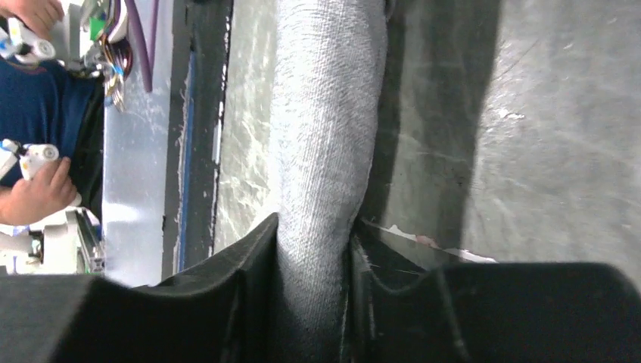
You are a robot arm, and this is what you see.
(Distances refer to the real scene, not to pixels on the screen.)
- What's the length of the vector from the spot at pixel <11, 214> to the spot at pixel <216, 184>?
- Just about 75.6cm.
- What's the distance between the spot at pixel <460, 258> and the spot at pixel <397, 89>?
- 7.1cm
- Compute the depth of the spot at pixel <409, 35> in camera coordinates.
- Estimated at 13.0cm.
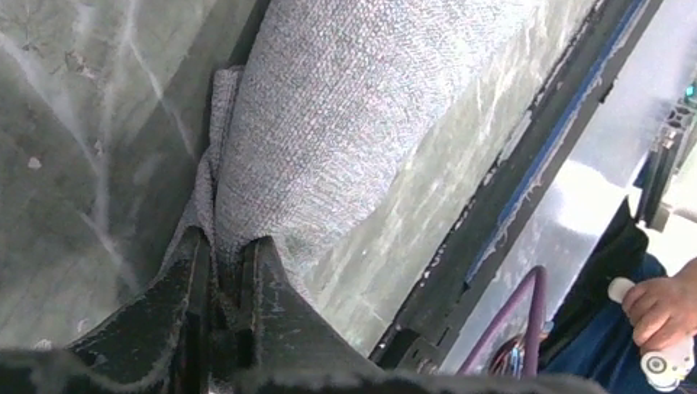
- What's the length of the vector from the spot at pixel <378, 291> to the spot at pixel <486, 260>?
- Just about 12.6cm.
- What's the distance between the spot at pixel <397, 12> and the spot at pixel <122, 91>?
- 6.2cm
- Compute the depth of the spot at pixel <397, 12> in camera coordinates.
- Estimated at 13.9cm.
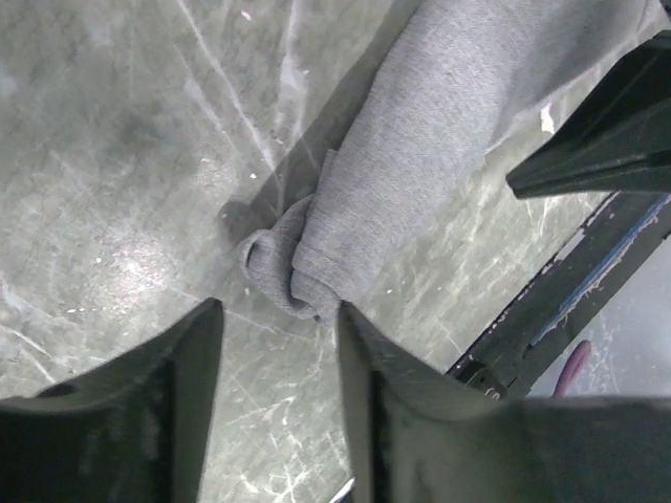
- What's the length of the vector from the spot at pixel <299, 157> to the spot at pixel <435, 220>?
- Just about 10.8cm.
- What's the distance between the spot at pixel <338, 181> and the spot at pixel <431, 311>?
- 15.8cm
- Compute the depth of the spot at pixel <299, 157> in camera coordinates.
- Estimated at 21.9cm.
